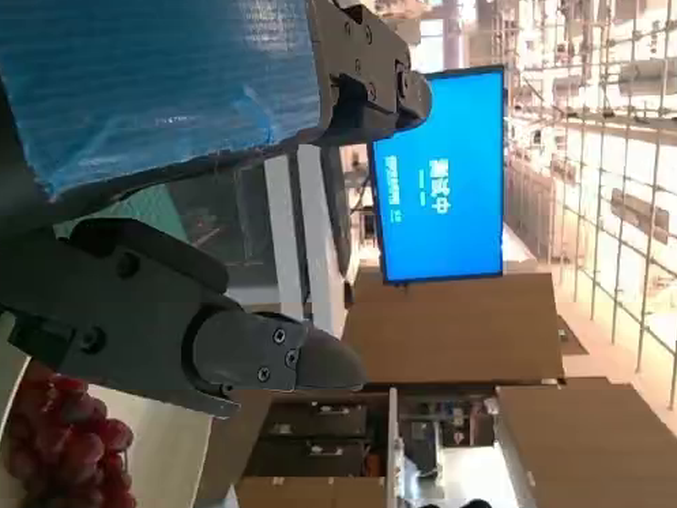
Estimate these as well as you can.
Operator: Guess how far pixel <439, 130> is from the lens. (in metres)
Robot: 1.38 metres.
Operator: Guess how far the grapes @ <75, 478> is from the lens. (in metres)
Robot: 0.28 metres.
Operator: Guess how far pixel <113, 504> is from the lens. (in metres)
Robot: 0.29 metres.
